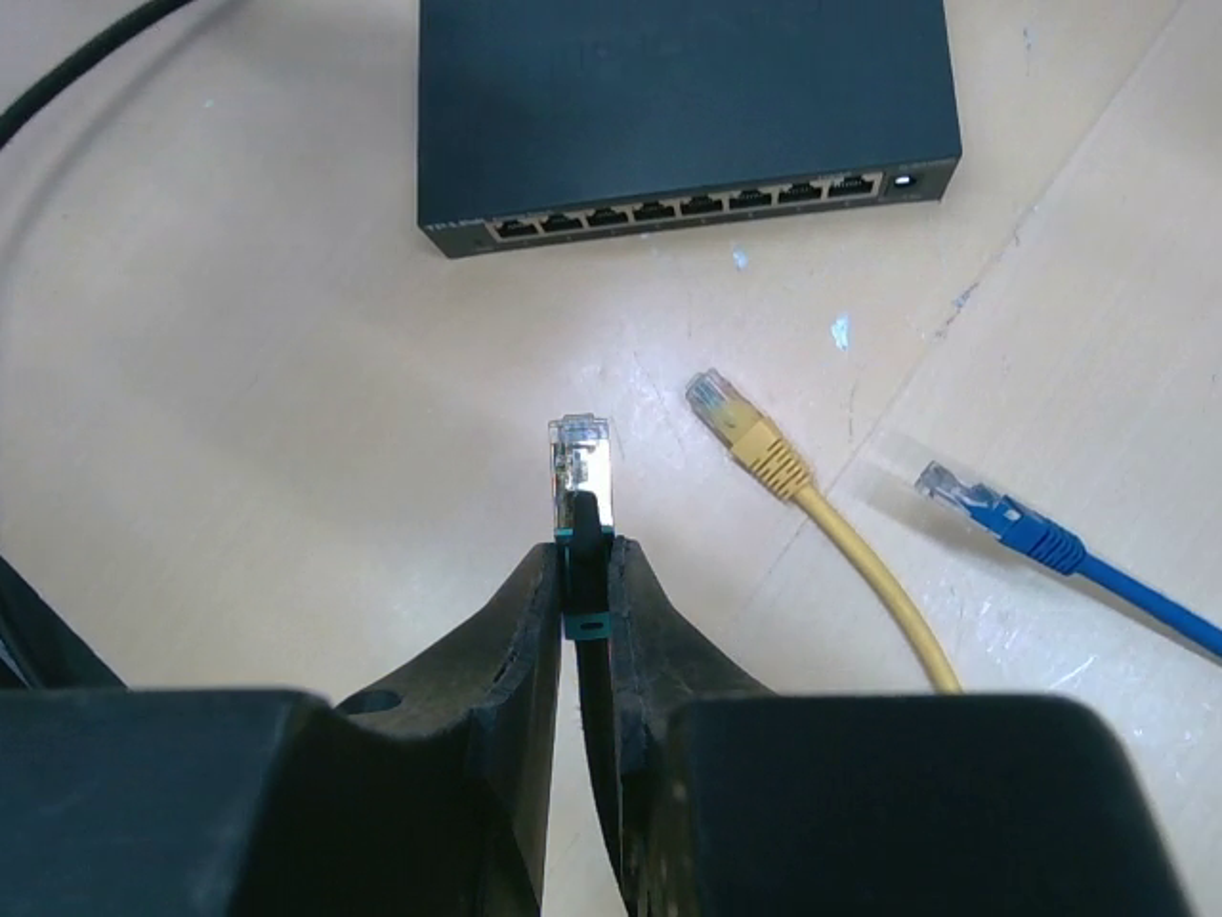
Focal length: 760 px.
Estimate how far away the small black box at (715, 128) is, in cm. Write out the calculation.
True size ~ 15.7 cm
Edges: (419, 128), (957, 128)
Apparent size = 957 - 419 = 538 px
Distance = focal length * true size / apparent size = 760 * 15.7 / 538 = 22.2 cm
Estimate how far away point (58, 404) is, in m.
0.273
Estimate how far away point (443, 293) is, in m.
0.250
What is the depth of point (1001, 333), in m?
0.215
